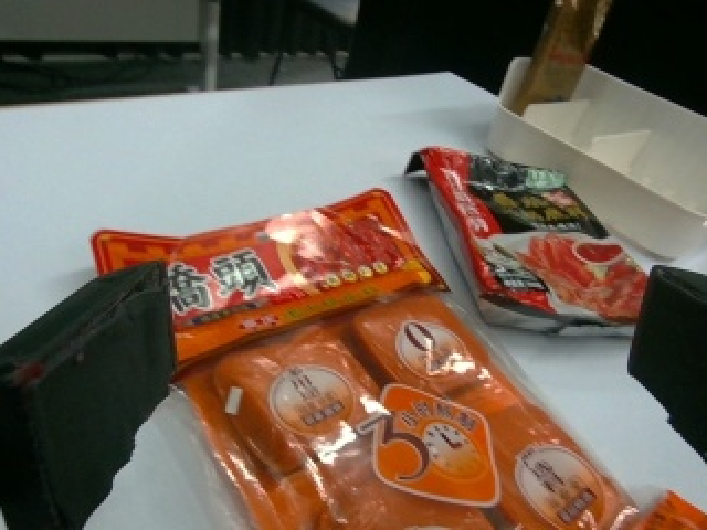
In this image, the depth of the orange snack pack at (387, 431) is roughly 18 centimetres.
By my estimate, the spot at (365, 319) is 24 centimetres from the camera.
The spot at (396, 380) is at a depth of 21 centimetres.
Straight-line distance, the spot at (365, 319) to the spot at (272, 440): 8 centimetres.
The spot at (261, 250) sits 27 centimetres from the camera.
Between the spot at (549, 244) and the spot at (272, 440), the one lying at greater depth is the spot at (549, 244).
As for the spot at (288, 263) and the spot at (339, 473), the farther away is the spot at (288, 263).
